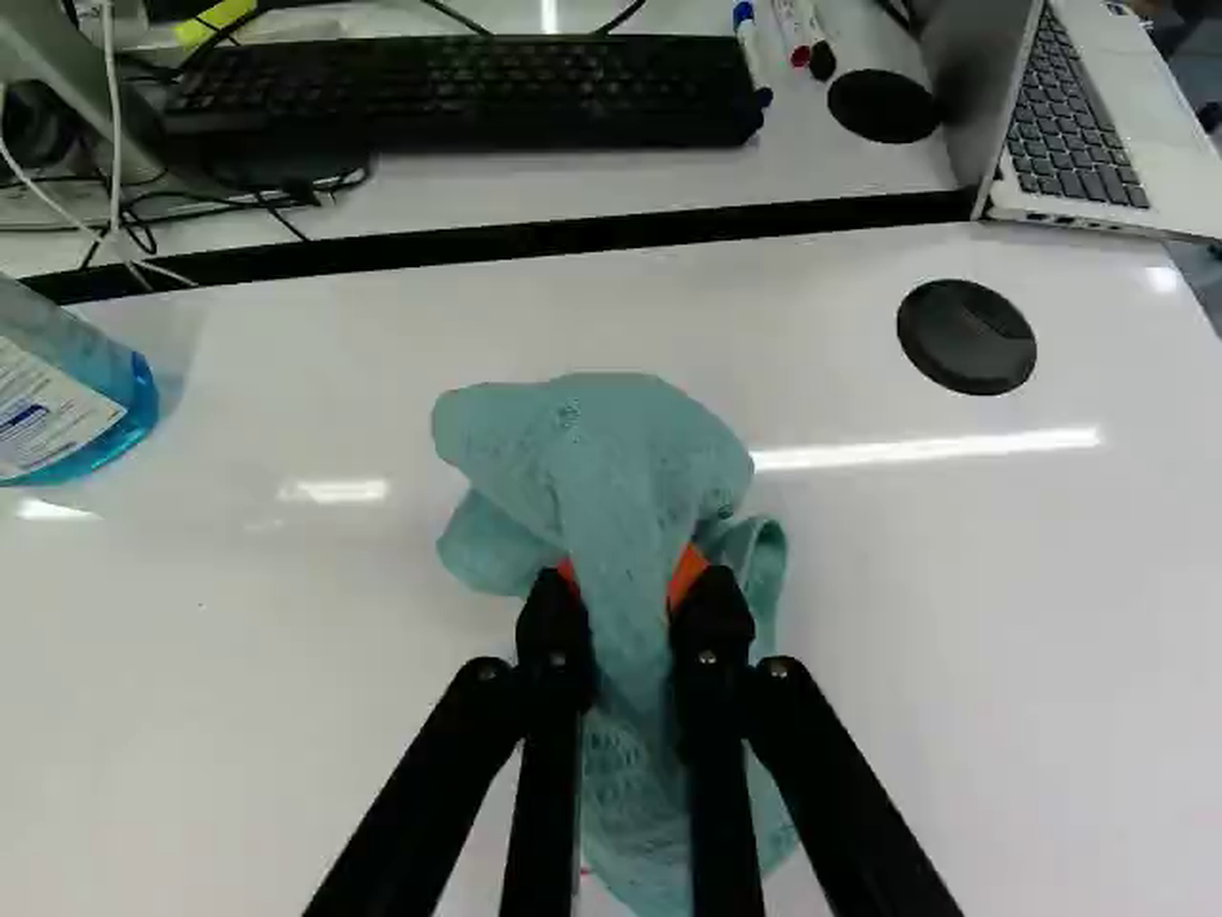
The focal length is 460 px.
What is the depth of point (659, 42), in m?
0.349
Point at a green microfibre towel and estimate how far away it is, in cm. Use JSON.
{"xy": [604, 469], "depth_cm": 11.9}
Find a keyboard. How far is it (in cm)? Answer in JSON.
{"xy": [506, 90], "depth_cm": 32.1}
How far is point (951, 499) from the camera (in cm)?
26.1
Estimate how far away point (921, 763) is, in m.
0.217
